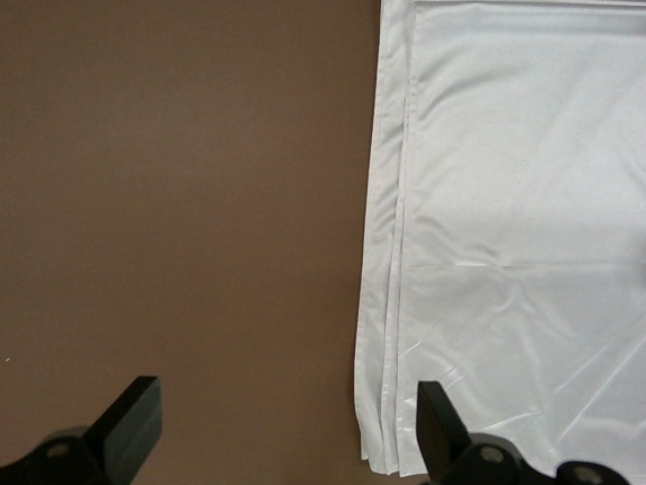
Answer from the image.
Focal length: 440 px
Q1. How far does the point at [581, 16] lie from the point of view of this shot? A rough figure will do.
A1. Looks like 57 centimeters.

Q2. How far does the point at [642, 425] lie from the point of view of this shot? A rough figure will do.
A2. Looks like 68 centimeters.

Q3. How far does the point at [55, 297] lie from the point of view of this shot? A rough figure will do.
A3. Looks like 63 centimeters.

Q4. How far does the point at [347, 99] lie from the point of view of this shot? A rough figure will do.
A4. Looks like 59 centimeters.

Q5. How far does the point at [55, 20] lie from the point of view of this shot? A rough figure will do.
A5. Looks like 57 centimeters.

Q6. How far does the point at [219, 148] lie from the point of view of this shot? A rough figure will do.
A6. Looks like 60 centimeters.

